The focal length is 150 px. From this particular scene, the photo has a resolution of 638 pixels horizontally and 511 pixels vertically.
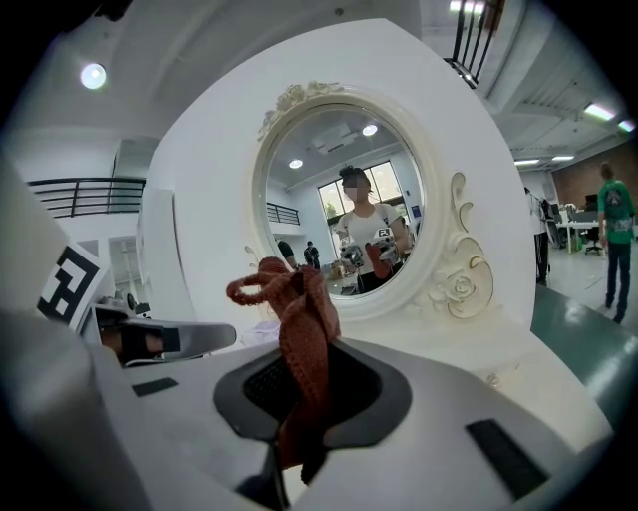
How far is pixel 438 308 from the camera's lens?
0.265 meters

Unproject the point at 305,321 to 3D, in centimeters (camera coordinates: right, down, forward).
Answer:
(-0.8, 3.8, 8.6)

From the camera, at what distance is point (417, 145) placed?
0.230m

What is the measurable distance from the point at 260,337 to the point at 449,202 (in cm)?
52.7

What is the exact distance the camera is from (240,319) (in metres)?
0.567

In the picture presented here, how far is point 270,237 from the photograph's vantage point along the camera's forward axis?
18.41 inches

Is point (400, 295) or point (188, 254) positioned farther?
point (188, 254)

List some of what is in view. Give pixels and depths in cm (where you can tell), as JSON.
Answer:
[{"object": "mirror", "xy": [343, 210]}, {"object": "cloth", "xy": [300, 319], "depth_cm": 8.5}]

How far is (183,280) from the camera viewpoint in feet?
2.784

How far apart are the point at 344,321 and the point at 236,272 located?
421 mm

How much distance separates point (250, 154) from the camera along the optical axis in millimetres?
416

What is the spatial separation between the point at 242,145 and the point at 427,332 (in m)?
0.804

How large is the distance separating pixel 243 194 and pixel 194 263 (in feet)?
1.957

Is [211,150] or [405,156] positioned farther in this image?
[211,150]

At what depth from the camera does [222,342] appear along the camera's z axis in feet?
0.388

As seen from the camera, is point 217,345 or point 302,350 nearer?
point 302,350

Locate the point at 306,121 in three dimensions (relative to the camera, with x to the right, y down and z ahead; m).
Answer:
(-0.039, -0.425, 0.369)

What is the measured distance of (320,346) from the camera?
8.0 centimetres
